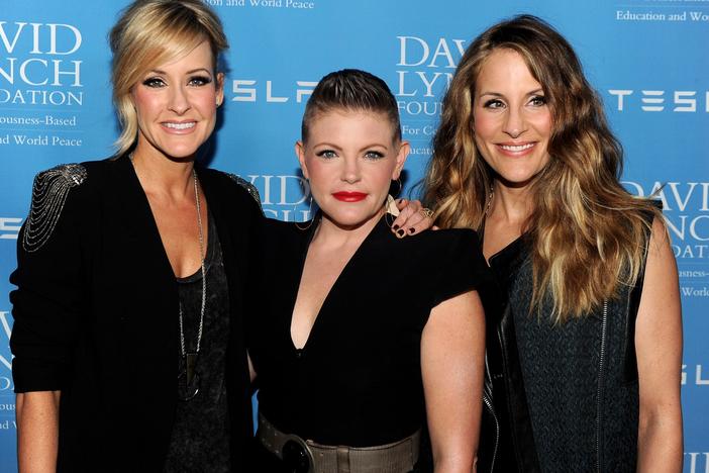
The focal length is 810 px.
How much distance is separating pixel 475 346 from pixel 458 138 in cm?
83

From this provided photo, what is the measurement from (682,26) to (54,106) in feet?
7.56

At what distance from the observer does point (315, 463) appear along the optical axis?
6.64 ft

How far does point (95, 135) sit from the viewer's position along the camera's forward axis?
292 centimetres

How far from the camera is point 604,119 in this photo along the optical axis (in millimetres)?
2484

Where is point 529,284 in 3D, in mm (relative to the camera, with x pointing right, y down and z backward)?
(489, 134, -2260)

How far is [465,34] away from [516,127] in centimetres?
80

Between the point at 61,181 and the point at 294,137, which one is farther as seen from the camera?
the point at 294,137

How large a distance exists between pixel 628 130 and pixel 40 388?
220 centimetres

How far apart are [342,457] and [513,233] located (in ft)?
2.82

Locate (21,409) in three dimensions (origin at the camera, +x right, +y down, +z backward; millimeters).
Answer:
(-882, 459, -2146)

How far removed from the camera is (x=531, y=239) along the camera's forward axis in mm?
2316

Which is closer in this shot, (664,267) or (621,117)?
(664,267)

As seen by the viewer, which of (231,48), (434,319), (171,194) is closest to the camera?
(434,319)

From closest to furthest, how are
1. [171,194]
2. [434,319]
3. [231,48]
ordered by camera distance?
[434,319], [171,194], [231,48]

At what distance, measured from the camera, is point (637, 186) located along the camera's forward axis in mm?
3047

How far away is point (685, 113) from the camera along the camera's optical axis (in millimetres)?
3020

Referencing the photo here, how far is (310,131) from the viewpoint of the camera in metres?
2.13

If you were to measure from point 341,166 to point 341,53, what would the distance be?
0.99m

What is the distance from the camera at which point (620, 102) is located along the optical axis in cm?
300

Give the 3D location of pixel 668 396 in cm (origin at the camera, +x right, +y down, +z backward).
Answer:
(85, 44, -221)

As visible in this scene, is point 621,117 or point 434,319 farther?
point 621,117

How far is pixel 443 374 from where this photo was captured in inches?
77.9
